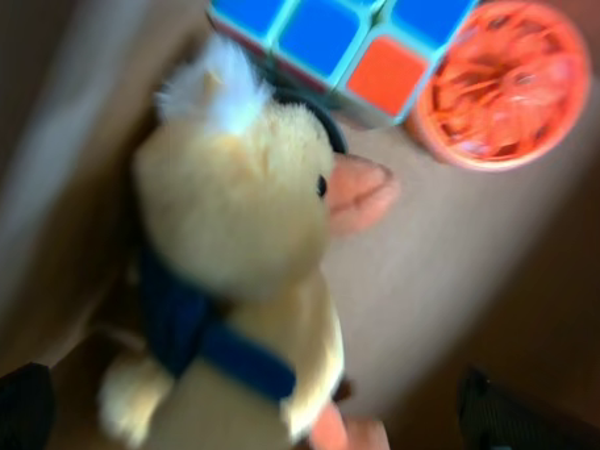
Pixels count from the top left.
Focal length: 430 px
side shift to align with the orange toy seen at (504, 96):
0.08 m right
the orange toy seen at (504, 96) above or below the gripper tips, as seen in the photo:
above
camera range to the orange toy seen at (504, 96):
0.14 m
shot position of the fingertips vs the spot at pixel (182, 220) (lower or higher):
lower
